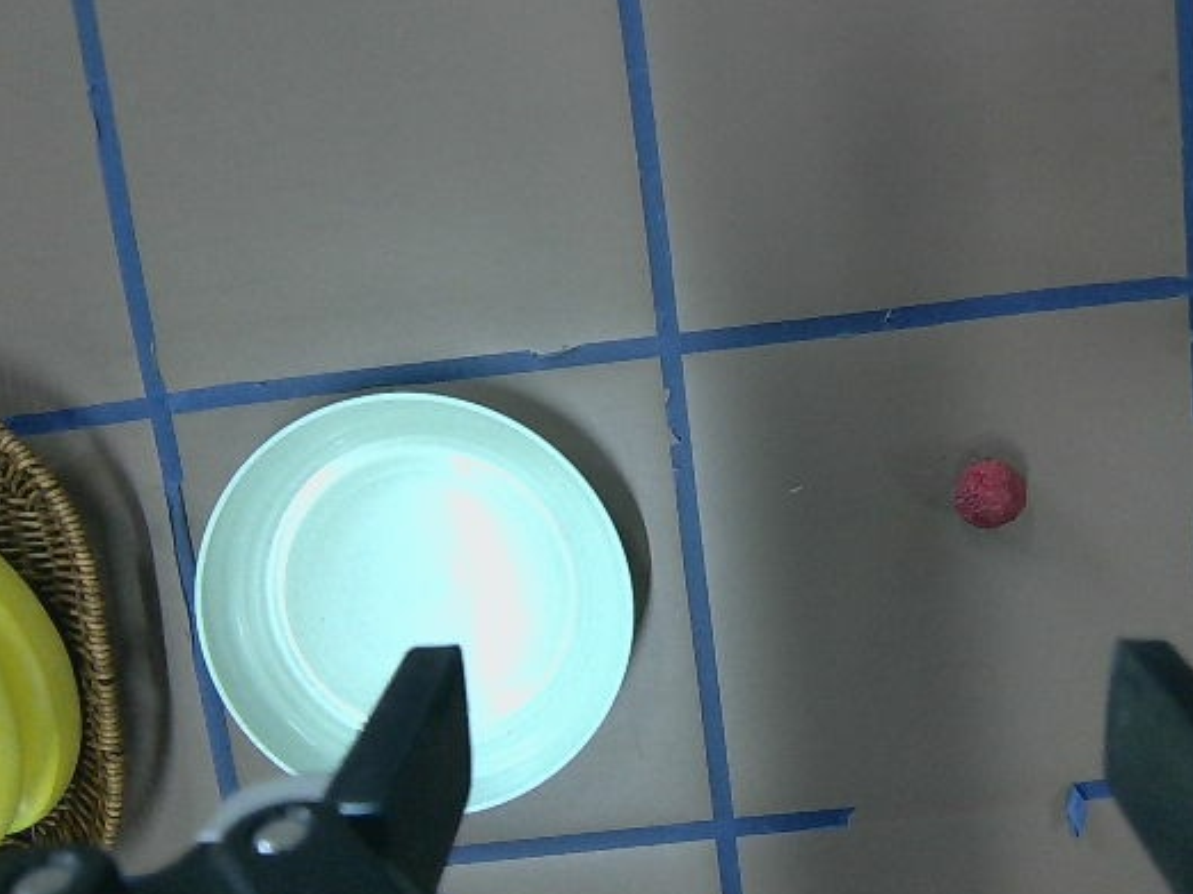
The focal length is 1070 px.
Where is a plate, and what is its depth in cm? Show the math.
Location: (398, 520)
Opposite edges: (203, 548), (629, 641)
Size in pixels = √((629 − 203)² + (641 − 548)²) = 436 px
Actual size ≈ 19.7 cm
Depth = focal length × actual size / size in pixels = 1070 × 19.7 / 436 = 48.3 cm
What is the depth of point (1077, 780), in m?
0.513
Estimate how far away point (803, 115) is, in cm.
47.0
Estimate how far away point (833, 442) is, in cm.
49.1
